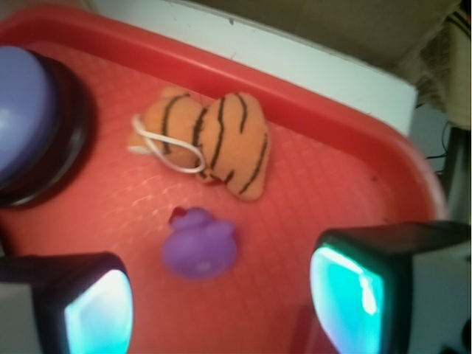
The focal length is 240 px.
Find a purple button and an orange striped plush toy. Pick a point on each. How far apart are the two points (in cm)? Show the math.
Purple button: at (26, 88), depth: about 9.8 cm
Orange striped plush toy: at (225, 134), depth: about 9.5 cm
Offset across the image: about 8.9 cm
Depth offset = 9.8 - 9.5 = 0.3 cm
Total distance = sqrt(offset across the image^2 + depth offset^2) = sqrt(8.9^2 + 0.3^2) = 8.9 cm
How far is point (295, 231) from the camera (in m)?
0.124
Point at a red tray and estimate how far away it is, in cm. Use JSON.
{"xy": [343, 169], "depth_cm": 13.0}
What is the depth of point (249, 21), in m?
0.149
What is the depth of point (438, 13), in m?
0.107
